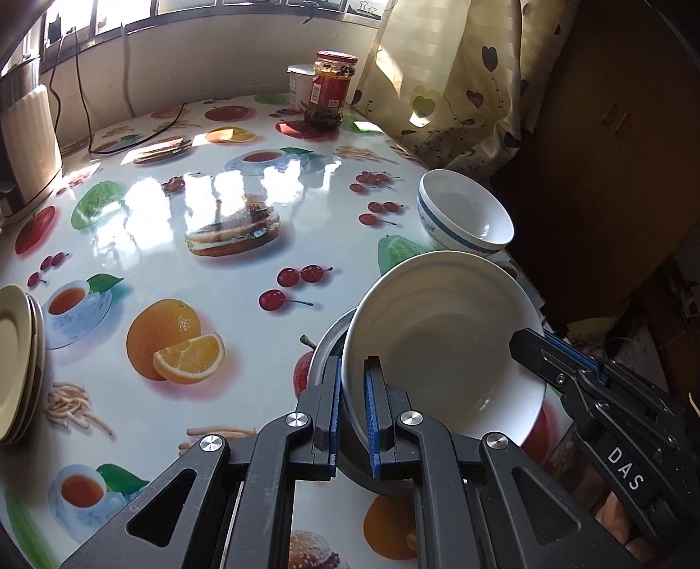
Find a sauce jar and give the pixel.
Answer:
(329, 89)

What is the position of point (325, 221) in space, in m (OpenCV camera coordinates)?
(-0.025, -0.063, 0.272)

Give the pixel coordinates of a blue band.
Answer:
[444,233]

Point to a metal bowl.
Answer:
(327, 353)

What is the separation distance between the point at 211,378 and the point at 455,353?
0.156 metres

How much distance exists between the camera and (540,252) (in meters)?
0.816

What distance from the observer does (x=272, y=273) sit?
222 millimetres

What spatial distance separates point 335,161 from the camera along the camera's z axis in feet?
1.144

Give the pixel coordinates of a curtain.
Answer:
(451, 73)

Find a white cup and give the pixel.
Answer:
(301, 84)

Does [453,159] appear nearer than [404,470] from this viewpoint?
No

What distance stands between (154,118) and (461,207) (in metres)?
0.549

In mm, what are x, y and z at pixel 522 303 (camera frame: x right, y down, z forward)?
(94, 10, 131)

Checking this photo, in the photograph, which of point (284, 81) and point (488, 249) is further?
point (284, 81)

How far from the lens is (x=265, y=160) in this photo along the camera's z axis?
31.8 cm

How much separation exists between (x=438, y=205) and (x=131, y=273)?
1.005 ft

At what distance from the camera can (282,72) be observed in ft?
1.572

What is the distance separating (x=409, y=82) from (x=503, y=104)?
0.728ft

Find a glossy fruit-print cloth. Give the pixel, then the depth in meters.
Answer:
[208, 244], 0.222 meters

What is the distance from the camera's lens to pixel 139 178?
25.4 cm

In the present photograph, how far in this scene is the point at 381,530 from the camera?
0.410 feet

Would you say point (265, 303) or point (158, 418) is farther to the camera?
point (265, 303)

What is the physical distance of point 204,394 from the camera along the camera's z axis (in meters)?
0.153
